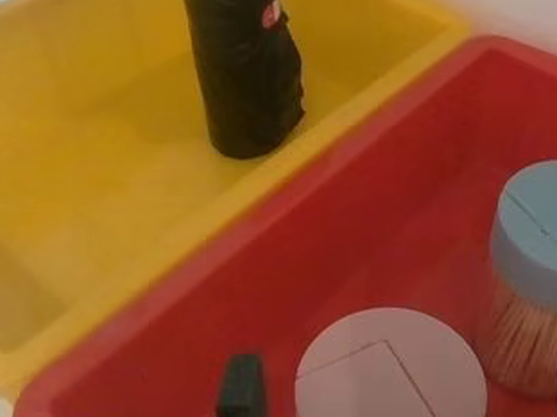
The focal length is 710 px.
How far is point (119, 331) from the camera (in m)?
0.206
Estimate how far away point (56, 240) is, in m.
0.316
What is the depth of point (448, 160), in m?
0.326
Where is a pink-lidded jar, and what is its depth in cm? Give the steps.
Position in the image: (389, 407)
Endpoints: (296, 416), (487, 401)
Size in pixels = sqrt((487 - 296)**2 + (416 - 401)**2) = 192 px
Real size ~ 4.8 cm
Distance from the camera = focal length * real size / size in pixels = 710 * 4.8 / 192 = 17.8 cm
